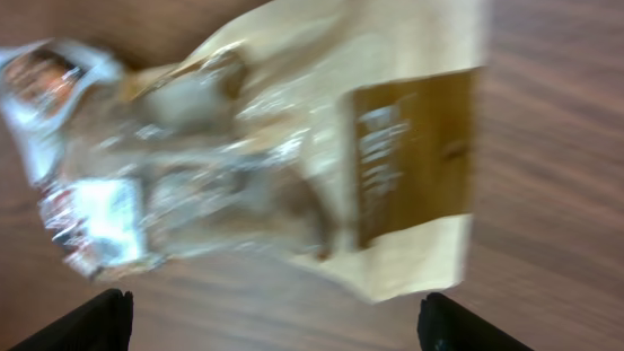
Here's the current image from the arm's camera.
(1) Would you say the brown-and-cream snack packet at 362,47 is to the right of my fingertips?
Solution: yes
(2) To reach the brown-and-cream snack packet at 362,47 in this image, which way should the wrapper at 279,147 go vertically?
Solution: up
